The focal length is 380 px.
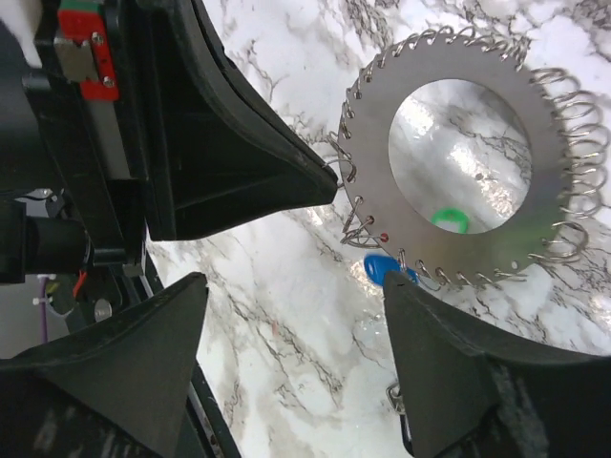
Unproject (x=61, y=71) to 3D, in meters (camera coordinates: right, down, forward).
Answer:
(-0.053, -0.034, 0.079)

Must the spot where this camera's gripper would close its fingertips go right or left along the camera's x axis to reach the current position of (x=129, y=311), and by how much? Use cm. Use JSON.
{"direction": "left", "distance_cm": 4.4}

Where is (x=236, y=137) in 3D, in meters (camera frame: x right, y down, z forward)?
(-0.026, -0.034, 0.137)

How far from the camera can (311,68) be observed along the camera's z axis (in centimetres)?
30.8

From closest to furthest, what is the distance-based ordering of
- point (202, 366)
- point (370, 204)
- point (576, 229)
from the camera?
point (370, 204), point (576, 229), point (202, 366)

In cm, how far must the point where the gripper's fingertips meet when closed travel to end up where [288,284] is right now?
15.7

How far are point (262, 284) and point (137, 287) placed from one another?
16.8 centimetres

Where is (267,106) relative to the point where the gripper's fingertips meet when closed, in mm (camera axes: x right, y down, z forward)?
(-10, -71, 4)

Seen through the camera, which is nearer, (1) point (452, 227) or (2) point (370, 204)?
(2) point (370, 204)

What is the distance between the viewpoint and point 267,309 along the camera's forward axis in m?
0.312

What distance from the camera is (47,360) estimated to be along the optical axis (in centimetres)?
6.8

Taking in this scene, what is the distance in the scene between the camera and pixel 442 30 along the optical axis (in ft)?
0.834

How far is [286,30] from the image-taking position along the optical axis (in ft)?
1.063

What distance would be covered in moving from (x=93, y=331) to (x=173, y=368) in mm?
31

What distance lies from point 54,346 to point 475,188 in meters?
0.235

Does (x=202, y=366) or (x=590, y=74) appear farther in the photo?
(x=202, y=366)

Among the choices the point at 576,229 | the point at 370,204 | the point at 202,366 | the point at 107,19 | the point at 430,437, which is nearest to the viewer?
the point at 107,19

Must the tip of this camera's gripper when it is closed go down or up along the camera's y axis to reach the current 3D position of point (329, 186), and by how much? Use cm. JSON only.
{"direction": "up", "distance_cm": 4.1}

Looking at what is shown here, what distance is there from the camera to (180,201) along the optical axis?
0.141 m

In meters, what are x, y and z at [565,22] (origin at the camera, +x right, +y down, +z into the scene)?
(0.155, -0.125, 0.223)

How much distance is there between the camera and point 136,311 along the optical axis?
0.103 m

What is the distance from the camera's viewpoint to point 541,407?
5.2 centimetres

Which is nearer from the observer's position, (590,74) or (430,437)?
(430,437)

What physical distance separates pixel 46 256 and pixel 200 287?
0.334 m

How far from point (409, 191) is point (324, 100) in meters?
0.104

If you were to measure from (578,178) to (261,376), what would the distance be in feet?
0.869

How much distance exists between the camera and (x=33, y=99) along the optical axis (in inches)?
3.27
